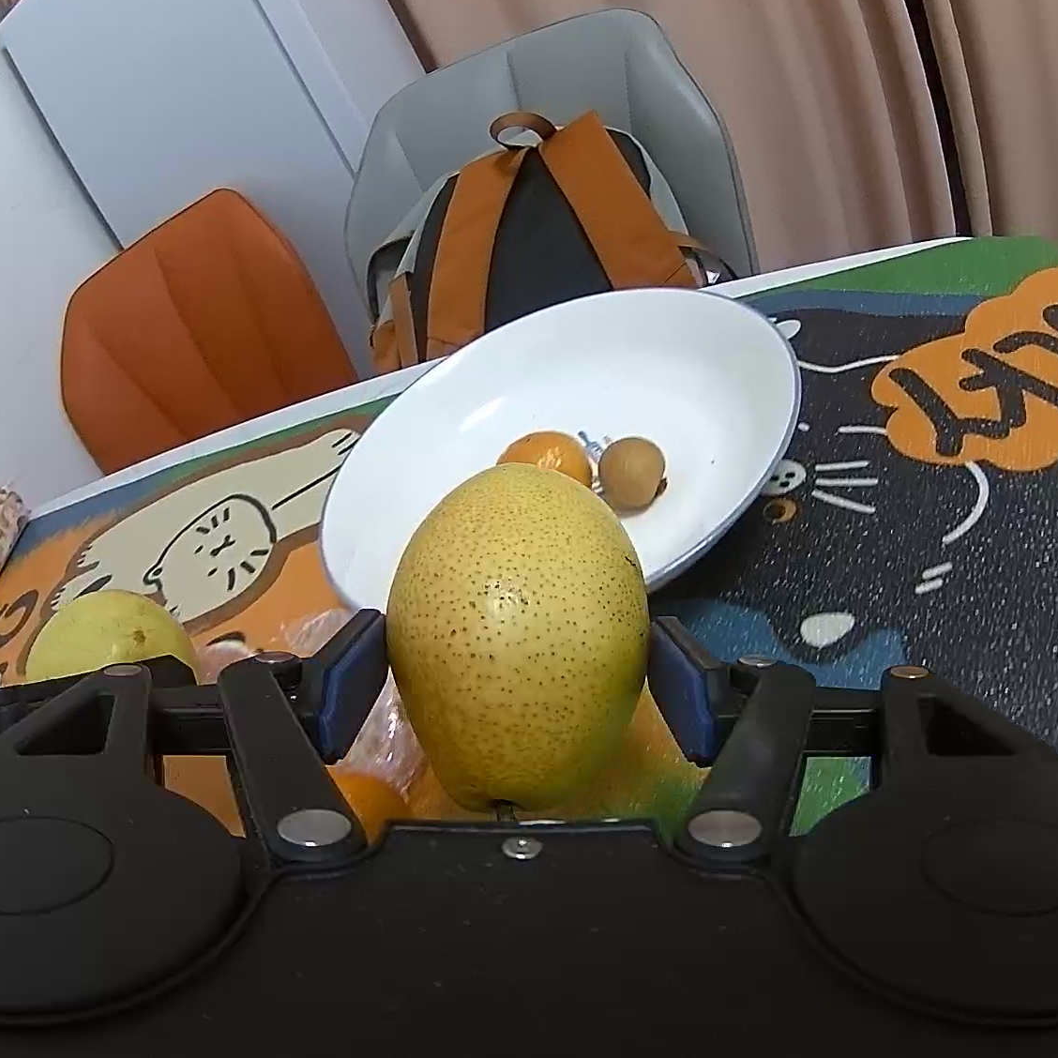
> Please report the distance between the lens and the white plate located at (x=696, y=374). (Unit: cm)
30.0 cm
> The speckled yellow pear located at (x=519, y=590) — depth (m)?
0.120 m
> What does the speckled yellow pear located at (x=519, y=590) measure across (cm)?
4.9 cm
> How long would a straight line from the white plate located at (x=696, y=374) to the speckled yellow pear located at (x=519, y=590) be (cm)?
20.5 cm
